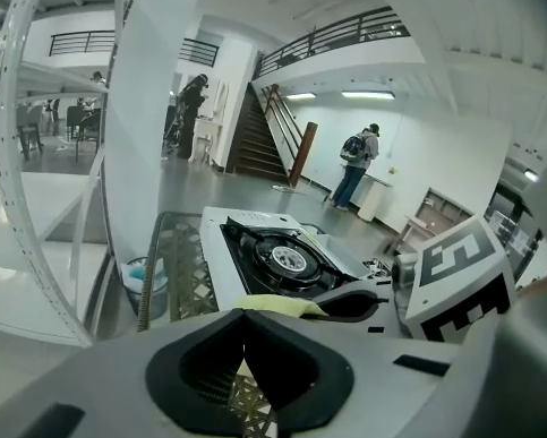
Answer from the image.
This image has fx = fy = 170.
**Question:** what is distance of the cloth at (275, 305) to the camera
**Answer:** 0.161 meters

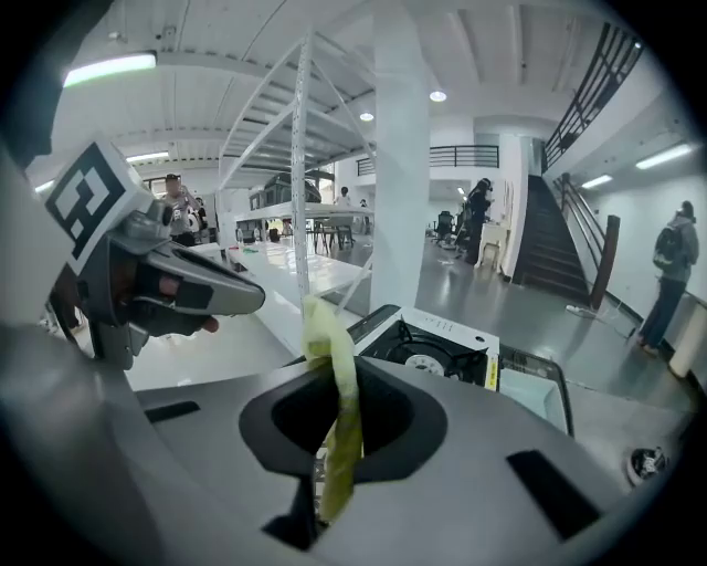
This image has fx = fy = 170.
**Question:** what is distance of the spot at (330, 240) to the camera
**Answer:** 3.609 meters

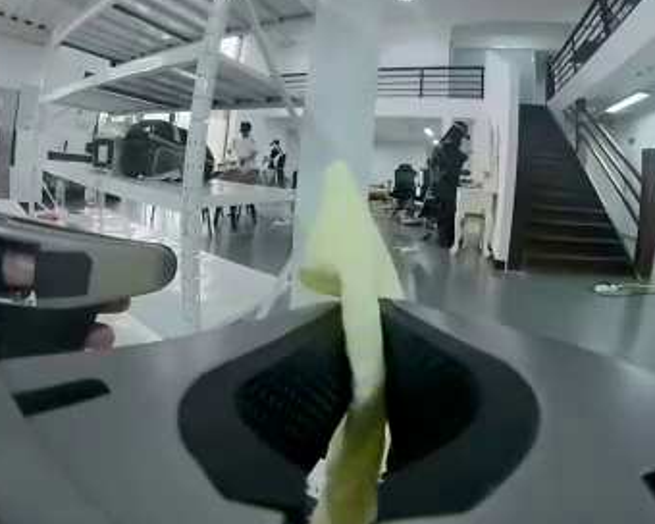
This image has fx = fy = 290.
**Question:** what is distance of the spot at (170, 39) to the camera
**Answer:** 1.285 meters

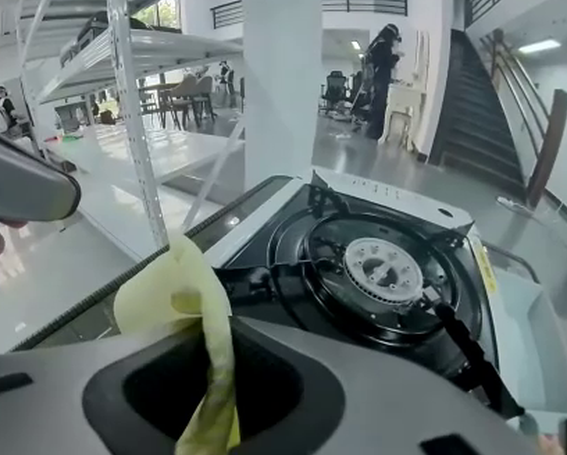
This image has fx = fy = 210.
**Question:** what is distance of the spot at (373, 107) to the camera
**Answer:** 2.691 meters

